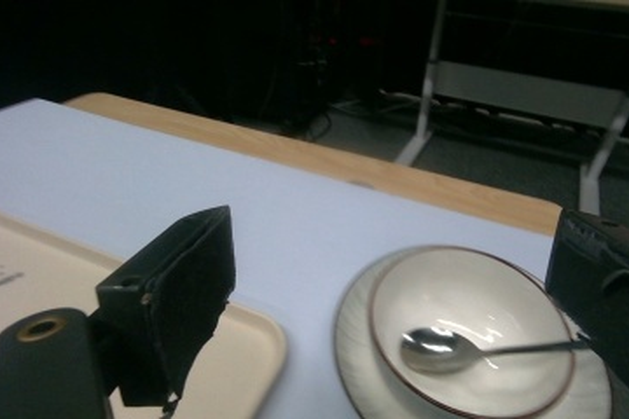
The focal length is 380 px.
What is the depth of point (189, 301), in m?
0.07
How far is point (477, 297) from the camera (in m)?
0.26
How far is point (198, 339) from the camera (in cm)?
7.5
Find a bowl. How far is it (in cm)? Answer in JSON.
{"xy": [451, 288], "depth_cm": 26.2}
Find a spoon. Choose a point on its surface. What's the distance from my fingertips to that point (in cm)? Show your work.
Where the fingertips would meet: at (382, 231), depth ≈ 11.2 cm
Spoon: at (439, 353), depth ≈ 24.2 cm
Ahead = object depth - fingertip depth = 24.2 - 11.2 = 13.0 cm
Right of the fingertips ≈ 4.7 cm
Down from the fingertips ≈ 8.6 cm
Straight-line distance = √(ahead² + right² + down²) = √(13.0² + 4.7² + 8.6²) = 16.3 cm
